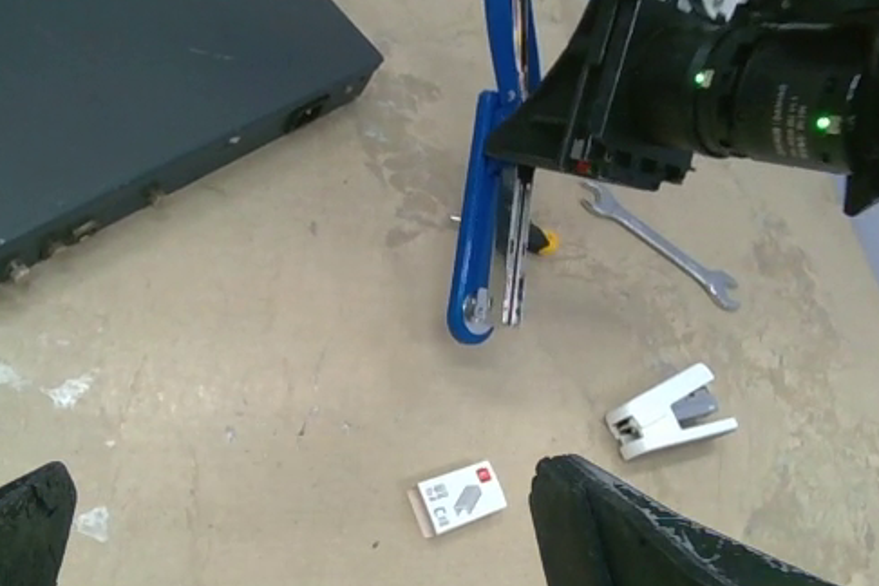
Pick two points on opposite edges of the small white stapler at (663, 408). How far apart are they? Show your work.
True size ≈ 4.3 cm
Opposite edges: (653, 388), (682, 444)
Apparent size = √((682 - 653)² + (444 - 388)²) = 63 px
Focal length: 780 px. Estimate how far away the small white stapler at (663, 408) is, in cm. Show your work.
Distance from the camera = focal length × true size / apparent size = 780 × 4.3 / 63 = 53.2 cm
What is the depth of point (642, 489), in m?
0.537
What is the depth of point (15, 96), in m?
0.409
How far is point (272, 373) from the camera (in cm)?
45.4
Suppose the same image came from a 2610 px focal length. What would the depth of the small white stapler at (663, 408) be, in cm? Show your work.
Distance from the camera = focal length × true size / apparent size = 2610 × 4.3 / 63 = 178.1 cm
